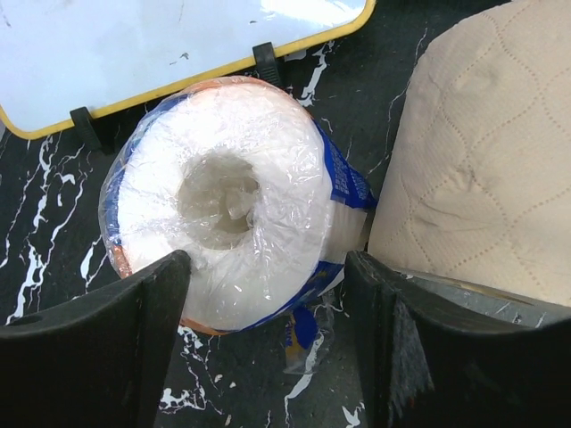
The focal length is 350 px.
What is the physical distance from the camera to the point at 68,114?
0.881 feet

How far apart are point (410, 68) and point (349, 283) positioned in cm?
16.9

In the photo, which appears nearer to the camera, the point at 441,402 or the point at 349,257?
the point at 441,402

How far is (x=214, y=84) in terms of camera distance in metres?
0.145

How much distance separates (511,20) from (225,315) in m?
0.151

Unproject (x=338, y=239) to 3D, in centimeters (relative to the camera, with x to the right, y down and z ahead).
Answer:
(2.1, 0.9, 13.8)

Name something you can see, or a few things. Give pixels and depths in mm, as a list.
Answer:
- tan roll (482,160): 124 mm
- wrapped roll (290,187): 131 mm

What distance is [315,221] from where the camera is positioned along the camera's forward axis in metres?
0.128

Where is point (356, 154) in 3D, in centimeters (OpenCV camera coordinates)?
(4.7, -4.2, 23.7)

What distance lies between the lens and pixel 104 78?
0.828ft

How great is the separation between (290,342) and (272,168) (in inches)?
5.70

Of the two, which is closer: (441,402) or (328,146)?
(441,402)

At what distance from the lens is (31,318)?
75 millimetres

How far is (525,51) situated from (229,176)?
4.58 inches

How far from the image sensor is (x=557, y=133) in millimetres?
113

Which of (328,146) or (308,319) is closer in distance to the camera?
(328,146)

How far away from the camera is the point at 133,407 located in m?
0.090

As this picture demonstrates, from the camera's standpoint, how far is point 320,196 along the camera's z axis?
0.418 ft
